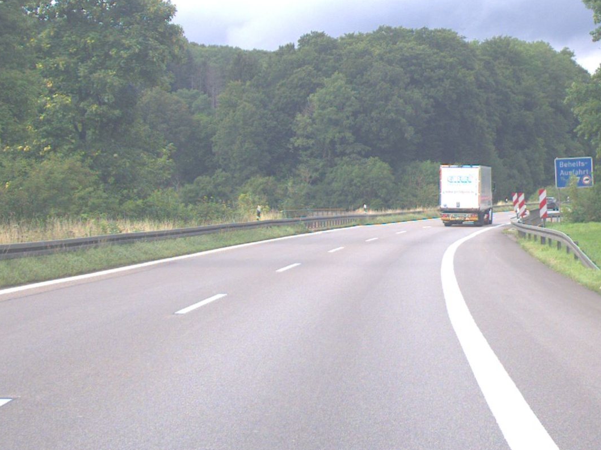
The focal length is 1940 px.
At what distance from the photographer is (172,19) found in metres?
73.8

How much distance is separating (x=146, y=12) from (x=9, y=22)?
26.4 m

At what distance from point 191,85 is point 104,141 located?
634cm

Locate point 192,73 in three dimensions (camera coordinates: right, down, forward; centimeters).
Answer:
(-428, -592, 7693)

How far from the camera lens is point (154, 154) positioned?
76.8 meters

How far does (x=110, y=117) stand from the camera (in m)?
77.9

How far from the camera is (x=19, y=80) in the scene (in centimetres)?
4801

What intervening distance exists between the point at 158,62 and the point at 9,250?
119 ft

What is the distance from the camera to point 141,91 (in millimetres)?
74340

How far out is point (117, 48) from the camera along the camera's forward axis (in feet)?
239

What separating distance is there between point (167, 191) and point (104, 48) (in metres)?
6.42

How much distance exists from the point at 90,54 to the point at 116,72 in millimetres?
1940

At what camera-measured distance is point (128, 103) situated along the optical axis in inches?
2849

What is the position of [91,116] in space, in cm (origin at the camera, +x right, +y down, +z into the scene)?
(-762, -394, 7124)

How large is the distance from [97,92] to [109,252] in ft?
98.4

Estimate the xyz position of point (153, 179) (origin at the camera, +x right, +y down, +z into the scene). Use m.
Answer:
(-5.51, -1.71, 73.28)

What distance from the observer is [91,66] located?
7243cm

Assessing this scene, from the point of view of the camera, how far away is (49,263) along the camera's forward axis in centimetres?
3834
